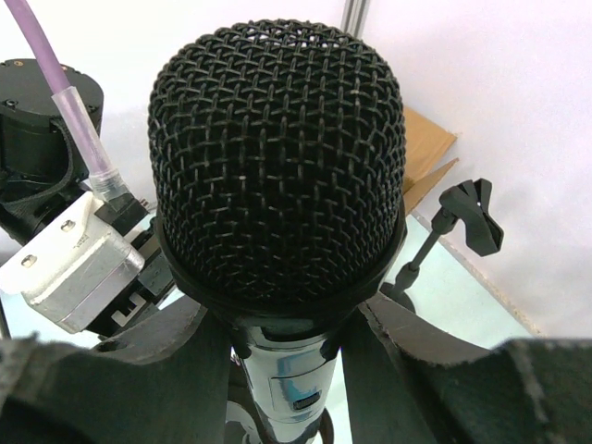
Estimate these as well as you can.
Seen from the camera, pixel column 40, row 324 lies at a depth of 58 cm.
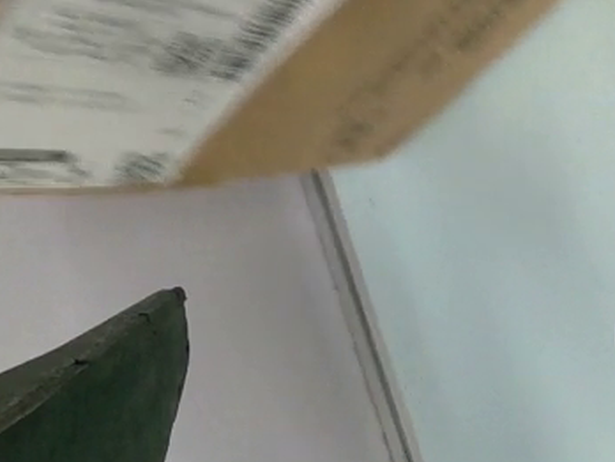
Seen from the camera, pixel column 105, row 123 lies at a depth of 21 cm.
